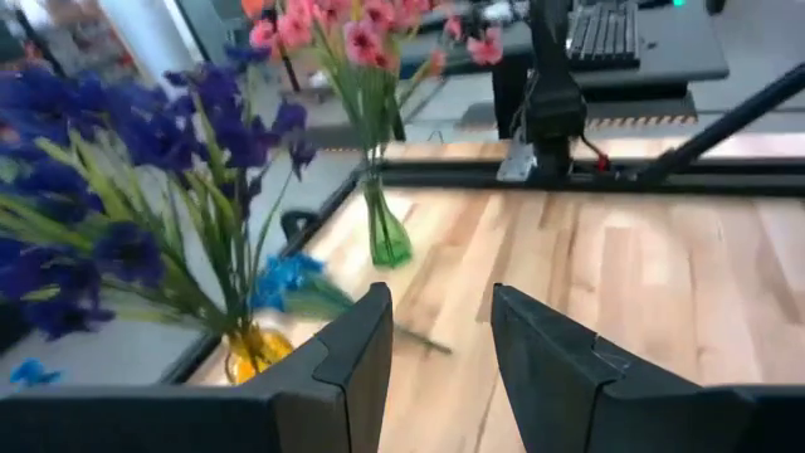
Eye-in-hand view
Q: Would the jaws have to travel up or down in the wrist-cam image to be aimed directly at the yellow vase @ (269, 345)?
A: Down.
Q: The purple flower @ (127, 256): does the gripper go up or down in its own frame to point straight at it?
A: Down.
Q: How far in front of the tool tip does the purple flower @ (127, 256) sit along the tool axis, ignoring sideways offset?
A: 10.2 centimetres.
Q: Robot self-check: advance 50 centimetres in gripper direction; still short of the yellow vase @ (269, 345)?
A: No.
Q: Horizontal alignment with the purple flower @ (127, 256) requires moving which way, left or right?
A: Left.
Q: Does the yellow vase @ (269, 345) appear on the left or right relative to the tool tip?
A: Left.
